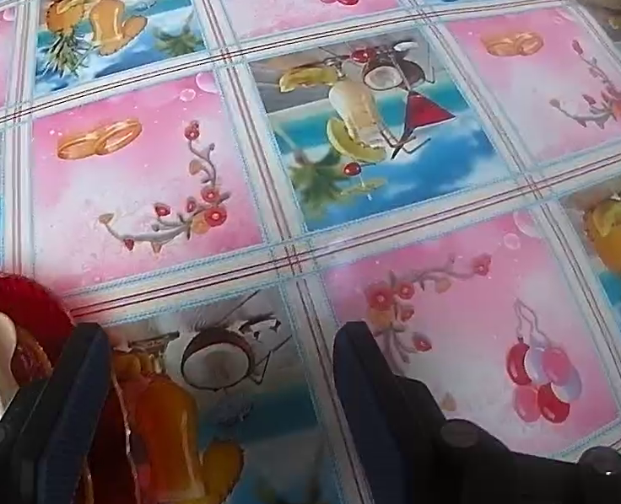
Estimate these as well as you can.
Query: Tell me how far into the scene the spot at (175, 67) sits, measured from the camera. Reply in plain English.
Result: 12.5 inches or so.
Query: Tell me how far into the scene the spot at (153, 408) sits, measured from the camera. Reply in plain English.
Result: 8.8 inches or so.
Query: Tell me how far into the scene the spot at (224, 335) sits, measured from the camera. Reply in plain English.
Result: 9.5 inches or so.
